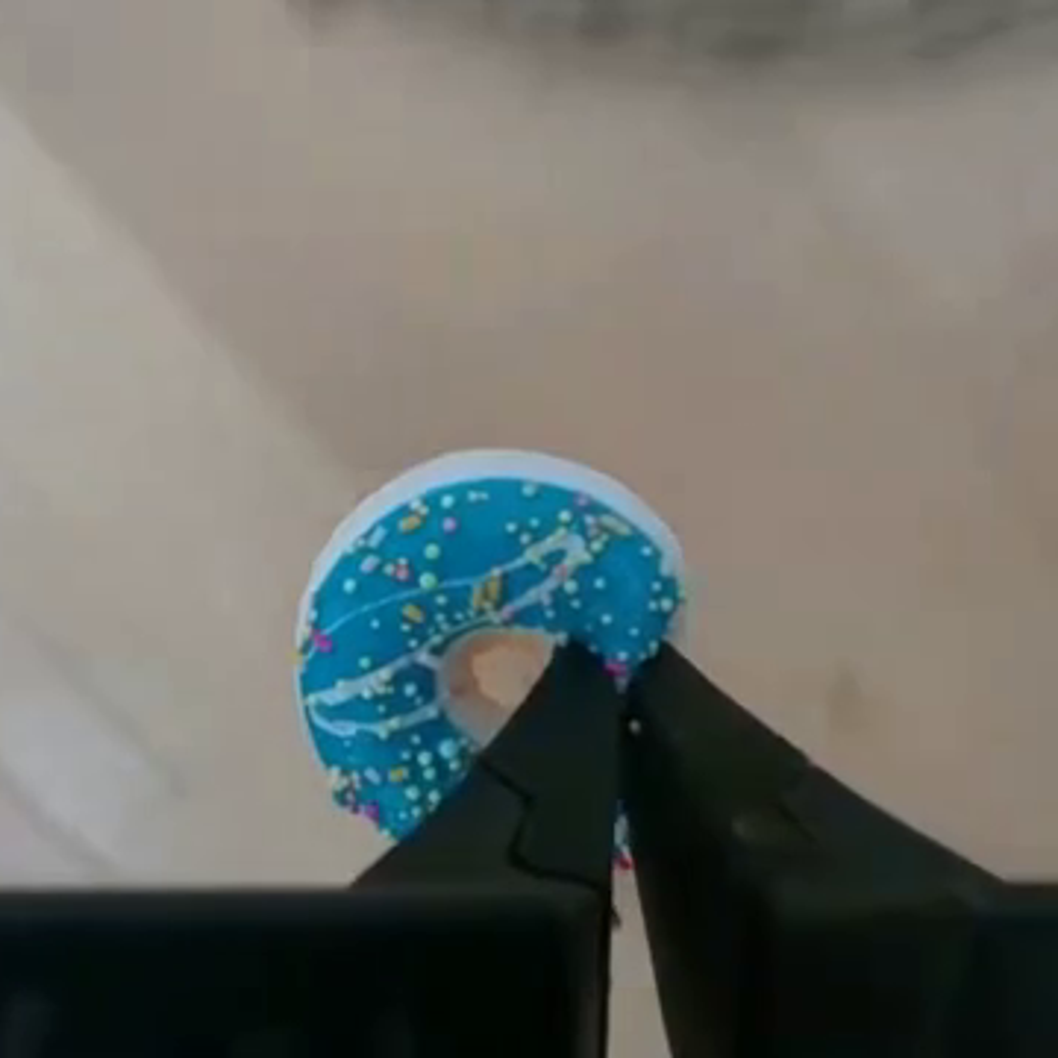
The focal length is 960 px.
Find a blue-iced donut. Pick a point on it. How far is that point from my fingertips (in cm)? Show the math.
Where the fingertips would meet: at (640, 692), depth ≈ 10.9 cm
Blue-iced donut: at (501, 542), depth ≈ 9.8 cm
Ahead = object depth - fingertip depth = 9.8 - 10.9 = -1.1 cm
Right of the fingertips ≈ -1.5 cm
Down from the fingertips ≈ -1.7 cm
Total distance = √(ahead² + right² + down²) = √((-1.1)² + (-1.5)² + (-1.7)²) = 2.5 cm
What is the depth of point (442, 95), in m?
0.147
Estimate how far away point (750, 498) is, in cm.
15.9
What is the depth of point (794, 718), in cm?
17.0
